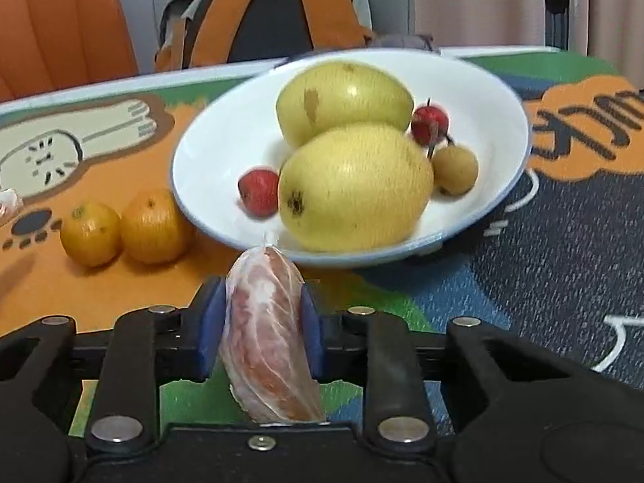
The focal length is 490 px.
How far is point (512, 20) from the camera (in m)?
1.338
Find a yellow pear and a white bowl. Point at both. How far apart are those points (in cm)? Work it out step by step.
Yellow pear: pixel (354, 189), depth ≈ 19.7 cm
White bowl: pixel (234, 136), depth ≈ 31.9 cm
Difference in the image plane ≈ 6.3 cm
Depth difference = 31.9 - 19.7 = 12.2 cm
Distance = sqrt(difference in the image plane^2 + depth difference^2) = sqrt(6.3^2 + 12.2^2) = 13.7 cm
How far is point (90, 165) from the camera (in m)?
0.389
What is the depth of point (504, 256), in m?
0.216
